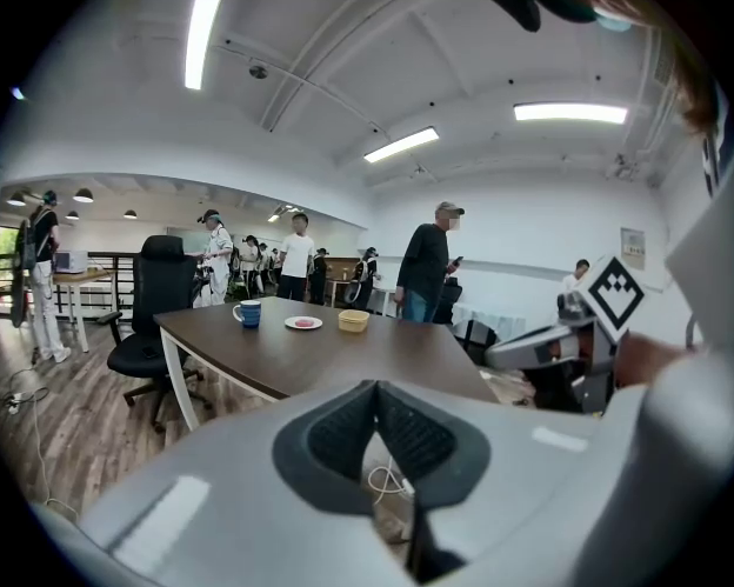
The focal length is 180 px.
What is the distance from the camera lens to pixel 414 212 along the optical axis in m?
3.537

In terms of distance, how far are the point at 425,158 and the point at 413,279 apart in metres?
2.856

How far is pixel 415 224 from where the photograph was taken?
3.530 meters

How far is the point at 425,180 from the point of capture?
10.828 feet

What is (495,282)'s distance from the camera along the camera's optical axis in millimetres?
2539

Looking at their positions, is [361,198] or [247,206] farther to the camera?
[247,206]

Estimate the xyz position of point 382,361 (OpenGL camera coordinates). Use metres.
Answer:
(0.046, -0.201, -0.501)

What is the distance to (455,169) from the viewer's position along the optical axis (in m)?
2.701

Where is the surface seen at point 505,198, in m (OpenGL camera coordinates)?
(2.355, 1.636, -2.354)

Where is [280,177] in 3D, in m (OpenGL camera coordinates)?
(-1.574, 2.114, -2.709)

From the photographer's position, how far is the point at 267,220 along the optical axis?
5.469 meters

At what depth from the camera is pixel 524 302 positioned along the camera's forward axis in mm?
2231

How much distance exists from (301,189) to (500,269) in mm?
3839

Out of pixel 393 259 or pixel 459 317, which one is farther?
pixel 393 259

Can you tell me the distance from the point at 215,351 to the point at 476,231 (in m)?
3.538

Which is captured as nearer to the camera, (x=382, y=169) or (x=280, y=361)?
(x=280, y=361)

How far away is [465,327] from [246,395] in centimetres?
303.7

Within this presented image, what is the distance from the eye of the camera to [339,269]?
5.226 m

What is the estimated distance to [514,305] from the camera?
7.652 feet

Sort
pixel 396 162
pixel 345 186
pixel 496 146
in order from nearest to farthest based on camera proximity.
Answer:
pixel 496 146 → pixel 396 162 → pixel 345 186

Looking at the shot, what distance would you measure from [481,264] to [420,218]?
155.7 cm

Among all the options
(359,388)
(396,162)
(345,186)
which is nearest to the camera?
(359,388)

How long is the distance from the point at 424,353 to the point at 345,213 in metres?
3.849
